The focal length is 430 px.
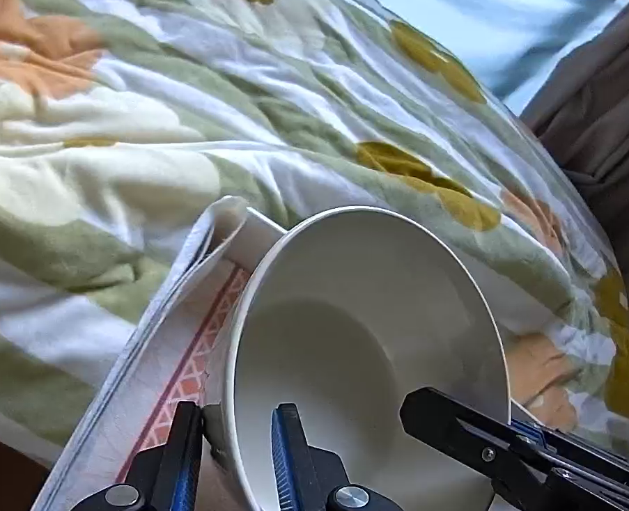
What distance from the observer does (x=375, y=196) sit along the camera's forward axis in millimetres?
489

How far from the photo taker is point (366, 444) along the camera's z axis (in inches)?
6.11

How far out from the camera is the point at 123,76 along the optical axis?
0.47 m

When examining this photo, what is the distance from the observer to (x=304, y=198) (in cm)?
46.3

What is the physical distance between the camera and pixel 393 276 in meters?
0.14

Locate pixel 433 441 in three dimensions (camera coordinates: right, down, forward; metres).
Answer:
(0.045, 0.064, 0.139)

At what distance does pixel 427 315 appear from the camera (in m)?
0.15

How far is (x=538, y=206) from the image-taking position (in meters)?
0.82

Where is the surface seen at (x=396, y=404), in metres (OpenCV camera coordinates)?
(0.034, 0.058, 0.162)

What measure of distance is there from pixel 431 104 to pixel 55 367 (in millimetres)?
762

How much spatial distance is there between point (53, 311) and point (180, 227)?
14.2 cm

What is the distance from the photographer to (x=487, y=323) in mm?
143

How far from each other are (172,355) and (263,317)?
56mm

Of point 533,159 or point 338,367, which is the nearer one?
point 338,367

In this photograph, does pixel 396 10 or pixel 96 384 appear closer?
pixel 96 384

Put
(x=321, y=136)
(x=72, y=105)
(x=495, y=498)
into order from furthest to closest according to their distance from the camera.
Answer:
(x=321, y=136) → (x=72, y=105) → (x=495, y=498)

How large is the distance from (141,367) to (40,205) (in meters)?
0.23

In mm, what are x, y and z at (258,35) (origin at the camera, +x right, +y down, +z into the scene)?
(-75, -353, 619)

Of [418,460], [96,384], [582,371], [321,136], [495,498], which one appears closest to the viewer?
[495,498]

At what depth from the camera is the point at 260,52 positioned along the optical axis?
59.5cm

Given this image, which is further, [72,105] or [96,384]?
[72,105]

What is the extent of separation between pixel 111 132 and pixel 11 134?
0.347 feet

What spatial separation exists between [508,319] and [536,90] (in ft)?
2.96
